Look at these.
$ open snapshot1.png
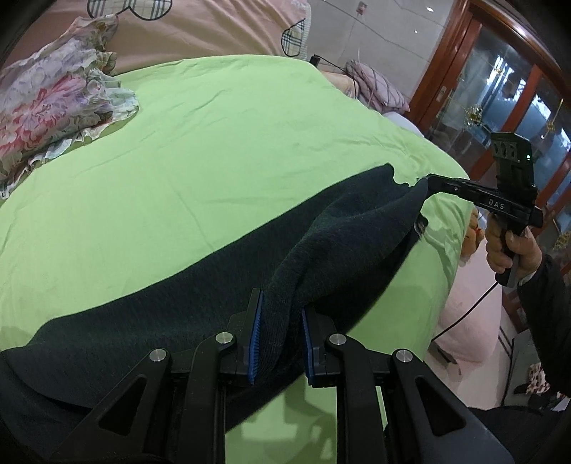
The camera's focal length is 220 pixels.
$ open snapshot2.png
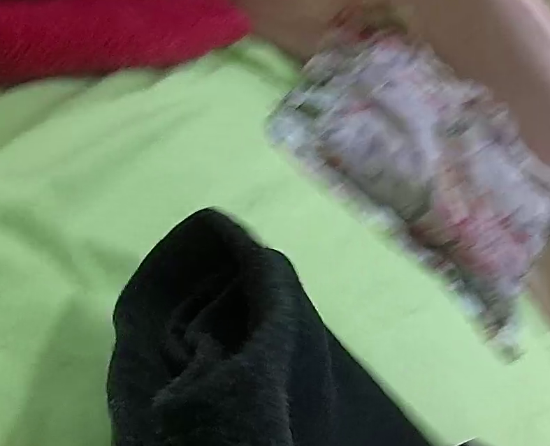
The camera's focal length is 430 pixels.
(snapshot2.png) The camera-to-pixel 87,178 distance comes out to 8 in.
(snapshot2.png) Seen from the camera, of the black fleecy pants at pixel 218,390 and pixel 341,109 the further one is pixel 341,109.
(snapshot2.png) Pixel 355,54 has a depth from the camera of 21 in.
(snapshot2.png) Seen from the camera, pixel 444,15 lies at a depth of 19 in.
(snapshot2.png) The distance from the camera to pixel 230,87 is 17 in.
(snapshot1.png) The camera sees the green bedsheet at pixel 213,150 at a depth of 10 in.
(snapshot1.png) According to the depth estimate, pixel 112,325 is 5 in from the camera.
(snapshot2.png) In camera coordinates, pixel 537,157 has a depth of 22 in.
